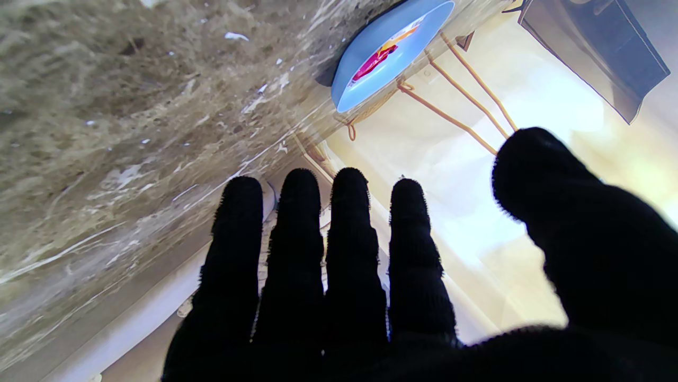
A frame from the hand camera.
> What's the depth of pixel 83,299 in this frame?
13.9in.
> Pixel 456,202: less than 50in from camera?
Yep.
> From where the camera stands, is pixel 156,183 or pixel 139,132 closer?
Pixel 139,132.
> How far does pixel 139,132 sit from pixel 456,202?
20.9in.
> How far does pixel 241,93 lie from the point of view of this shot?
7.3in.
> Range to pixel 165,147?
7.1in.
> Estimate the camera's range to pixel 215,72.
5.9in.
> How far apart, point to point, are pixel 241,93 and pixel 83,299?
14.3in.
